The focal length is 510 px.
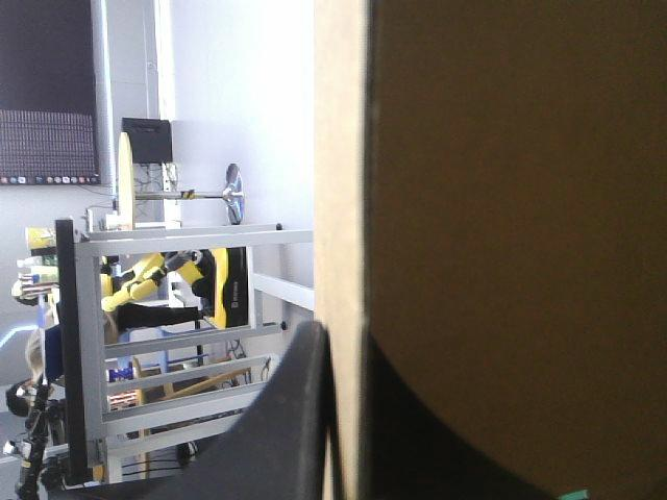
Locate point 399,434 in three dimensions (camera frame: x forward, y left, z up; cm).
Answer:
(7.2, -1.0, -2.9)

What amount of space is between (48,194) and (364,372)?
459.4 centimetres

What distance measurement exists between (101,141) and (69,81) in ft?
1.635

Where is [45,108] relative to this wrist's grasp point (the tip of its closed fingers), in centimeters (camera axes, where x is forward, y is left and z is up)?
(389.4, 218.9, 92.4)

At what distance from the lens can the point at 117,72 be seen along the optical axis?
4.165 meters

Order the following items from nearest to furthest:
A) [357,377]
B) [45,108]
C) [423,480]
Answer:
[423,480] < [357,377] < [45,108]

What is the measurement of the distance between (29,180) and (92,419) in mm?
3580

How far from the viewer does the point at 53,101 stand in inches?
158.93

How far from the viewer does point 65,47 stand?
158.55 inches

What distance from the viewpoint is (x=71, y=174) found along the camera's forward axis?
4146 mm

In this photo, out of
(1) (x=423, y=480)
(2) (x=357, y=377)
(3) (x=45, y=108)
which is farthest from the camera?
(3) (x=45, y=108)

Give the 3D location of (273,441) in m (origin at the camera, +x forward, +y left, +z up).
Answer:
(0.071, 0.008, -0.030)

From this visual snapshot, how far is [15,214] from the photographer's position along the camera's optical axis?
13.161 feet

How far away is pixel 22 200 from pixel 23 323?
3.129 feet

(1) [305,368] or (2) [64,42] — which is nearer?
(1) [305,368]

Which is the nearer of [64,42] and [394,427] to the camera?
[394,427]

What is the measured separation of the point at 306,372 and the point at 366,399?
0.044ft

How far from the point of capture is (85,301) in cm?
102.1

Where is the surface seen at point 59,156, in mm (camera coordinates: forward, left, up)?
(4096, 2120, 534)

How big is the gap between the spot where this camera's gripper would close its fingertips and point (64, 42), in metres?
4.633

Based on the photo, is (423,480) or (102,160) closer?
(423,480)

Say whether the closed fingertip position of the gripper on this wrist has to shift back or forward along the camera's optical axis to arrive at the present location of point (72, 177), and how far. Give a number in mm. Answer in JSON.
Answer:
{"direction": "forward", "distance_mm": 4031}

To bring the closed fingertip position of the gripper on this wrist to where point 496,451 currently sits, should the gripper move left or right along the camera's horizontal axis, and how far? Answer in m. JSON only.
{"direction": "right", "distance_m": 0.032}

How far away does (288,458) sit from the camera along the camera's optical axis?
6.7 centimetres

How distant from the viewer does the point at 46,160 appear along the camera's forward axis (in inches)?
159.58

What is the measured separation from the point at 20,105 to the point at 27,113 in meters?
0.069

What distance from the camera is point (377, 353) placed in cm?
9.3
